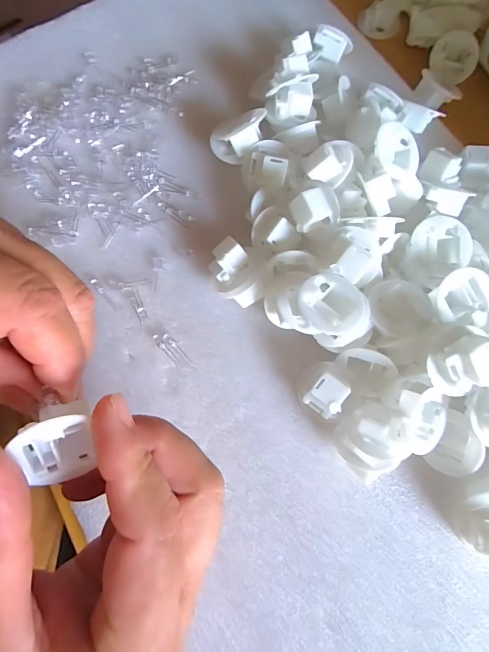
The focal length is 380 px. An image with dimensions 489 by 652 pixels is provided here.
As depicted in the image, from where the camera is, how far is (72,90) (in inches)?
10.49

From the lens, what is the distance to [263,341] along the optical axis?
221mm

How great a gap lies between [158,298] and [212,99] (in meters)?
0.15

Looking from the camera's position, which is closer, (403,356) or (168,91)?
(403,356)

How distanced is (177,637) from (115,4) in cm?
38.9

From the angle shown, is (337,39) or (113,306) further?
(337,39)

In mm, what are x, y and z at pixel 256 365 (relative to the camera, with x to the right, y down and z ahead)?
(7, 23, 218)

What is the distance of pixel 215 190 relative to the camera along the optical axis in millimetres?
243

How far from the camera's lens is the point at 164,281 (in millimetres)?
231

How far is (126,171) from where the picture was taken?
9.78 inches

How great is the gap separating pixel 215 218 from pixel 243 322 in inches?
2.74

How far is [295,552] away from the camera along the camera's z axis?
0.19 meters

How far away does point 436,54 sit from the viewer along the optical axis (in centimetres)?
27.3

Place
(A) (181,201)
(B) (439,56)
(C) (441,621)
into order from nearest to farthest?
(C) (441,621) → (A) (181,201) → (B) (439,56)

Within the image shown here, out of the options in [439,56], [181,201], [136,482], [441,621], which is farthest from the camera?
[439,56]

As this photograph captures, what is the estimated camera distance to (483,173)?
239mm

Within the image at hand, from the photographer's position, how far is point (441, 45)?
271 mm

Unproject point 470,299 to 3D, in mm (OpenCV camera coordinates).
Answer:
(119, -14, 199)

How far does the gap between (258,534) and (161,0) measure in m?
0.38

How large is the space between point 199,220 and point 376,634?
244 mm

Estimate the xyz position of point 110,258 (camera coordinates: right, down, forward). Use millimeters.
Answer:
(-84, -42, 236)

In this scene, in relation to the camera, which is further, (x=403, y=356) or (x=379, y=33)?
(x=379, y=33)
